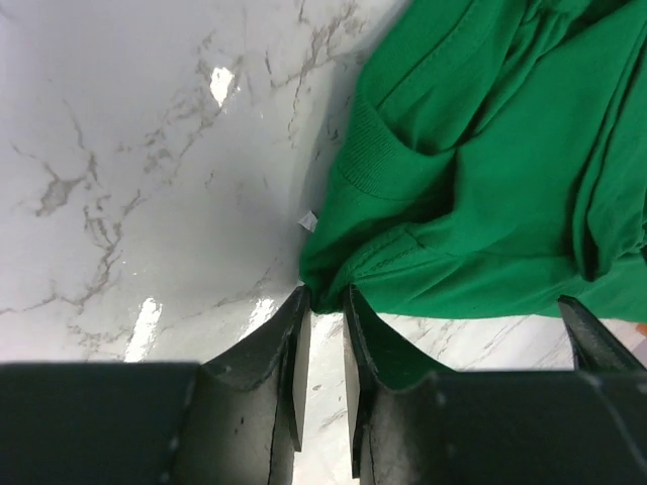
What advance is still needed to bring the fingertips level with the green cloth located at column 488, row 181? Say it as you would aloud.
Four centimetres.

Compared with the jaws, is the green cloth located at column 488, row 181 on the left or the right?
Right.

